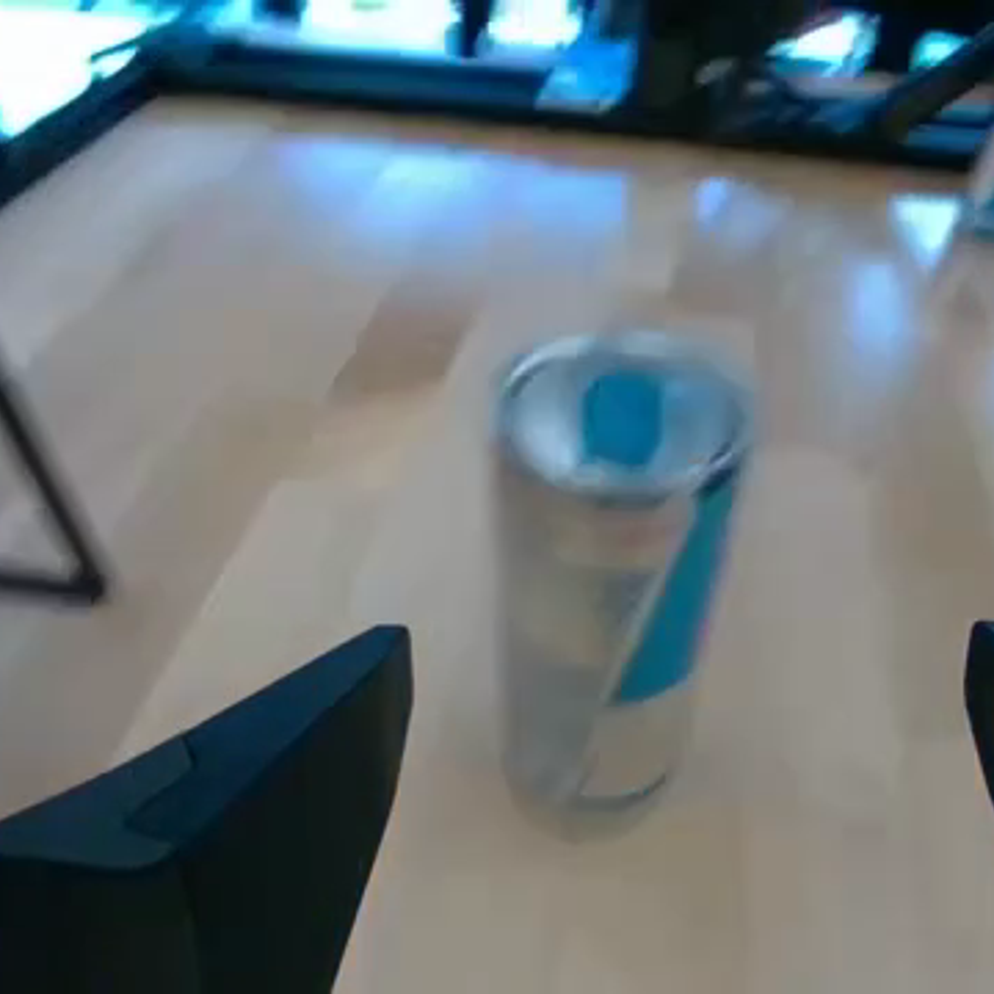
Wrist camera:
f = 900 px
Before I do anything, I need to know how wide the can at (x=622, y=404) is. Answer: Approximately 4.7 cm
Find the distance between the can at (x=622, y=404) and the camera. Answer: Approximately 18.2 cm
